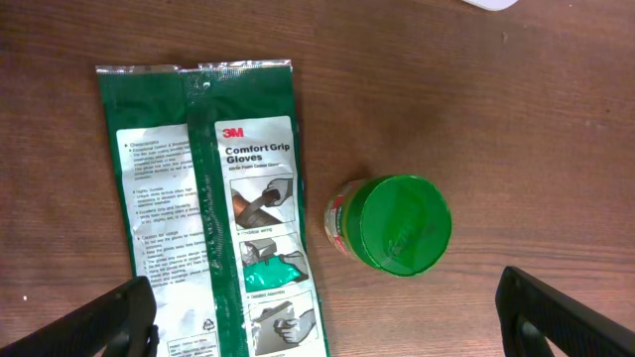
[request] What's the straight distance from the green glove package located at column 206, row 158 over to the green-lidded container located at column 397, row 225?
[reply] ~147 millimetres
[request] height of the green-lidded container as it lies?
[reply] ~85 millimetres
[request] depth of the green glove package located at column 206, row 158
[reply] ~244 millimetres
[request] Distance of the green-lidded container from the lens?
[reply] ~203 millimetres
